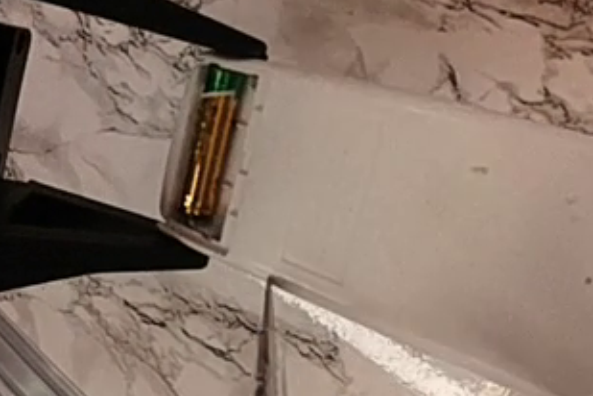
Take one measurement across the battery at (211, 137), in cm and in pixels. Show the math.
True size: about 4.2 cm
Edge pixels: (193, 220), (227, 70)
Size in pixels = sqrt((227 - 193)^2 + (220 - 70)^2) = 154 px
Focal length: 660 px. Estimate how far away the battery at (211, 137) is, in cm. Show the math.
Distance from the camera = focal length * true size / size in pixels = 660 * 4.2 / 154 = 18.0 cm
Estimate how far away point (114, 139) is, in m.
0.348
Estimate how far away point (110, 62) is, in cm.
34.7
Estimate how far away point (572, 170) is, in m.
0.116
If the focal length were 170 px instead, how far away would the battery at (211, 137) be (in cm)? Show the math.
Distance from the camera = focal length * true size / size in pixels = 170 * 4.2 / 154 = 4.6 cm
